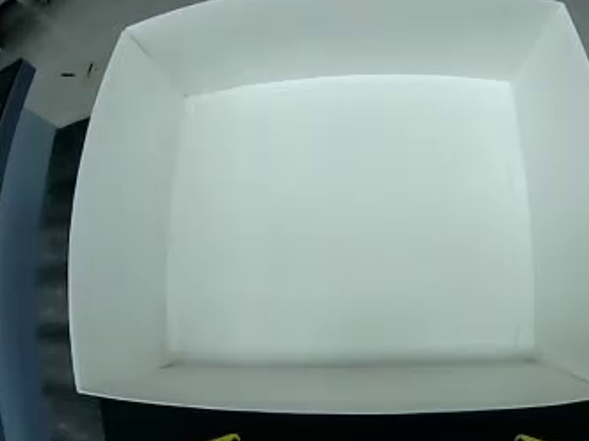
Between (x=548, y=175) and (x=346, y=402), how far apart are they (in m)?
0.254

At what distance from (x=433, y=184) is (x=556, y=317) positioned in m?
0.168

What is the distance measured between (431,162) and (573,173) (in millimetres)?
140

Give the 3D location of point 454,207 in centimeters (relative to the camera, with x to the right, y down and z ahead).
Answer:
(14.8, -1.6, 33.1)

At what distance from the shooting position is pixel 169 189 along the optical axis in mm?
396

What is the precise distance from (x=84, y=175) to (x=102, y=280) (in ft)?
0.276

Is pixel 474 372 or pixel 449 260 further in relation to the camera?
pixel 449 260

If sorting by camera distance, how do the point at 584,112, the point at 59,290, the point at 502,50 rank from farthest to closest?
the point at 59,290 > the point at 502,50 > the point at 584,112

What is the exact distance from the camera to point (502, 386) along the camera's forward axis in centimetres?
20.6

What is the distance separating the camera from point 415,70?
1.187ft

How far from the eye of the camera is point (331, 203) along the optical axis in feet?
1.170

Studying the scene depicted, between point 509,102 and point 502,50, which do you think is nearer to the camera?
point 502,50

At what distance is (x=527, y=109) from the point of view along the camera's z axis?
1.021 ft

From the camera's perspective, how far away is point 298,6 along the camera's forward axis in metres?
0.289

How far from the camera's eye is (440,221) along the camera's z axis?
33.1cm

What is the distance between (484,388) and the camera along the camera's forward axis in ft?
0.675

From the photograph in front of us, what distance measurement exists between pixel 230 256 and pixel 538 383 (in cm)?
29.4

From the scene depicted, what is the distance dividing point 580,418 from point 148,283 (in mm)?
460

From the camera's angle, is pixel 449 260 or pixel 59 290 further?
pixel 59 290

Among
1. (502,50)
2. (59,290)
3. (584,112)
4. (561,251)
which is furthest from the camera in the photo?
(59,290)

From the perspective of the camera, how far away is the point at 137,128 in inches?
13.20

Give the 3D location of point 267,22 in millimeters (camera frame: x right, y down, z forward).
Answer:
(-33, -181, 310)

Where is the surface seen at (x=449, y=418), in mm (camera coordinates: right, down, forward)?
(140, 182, 291)
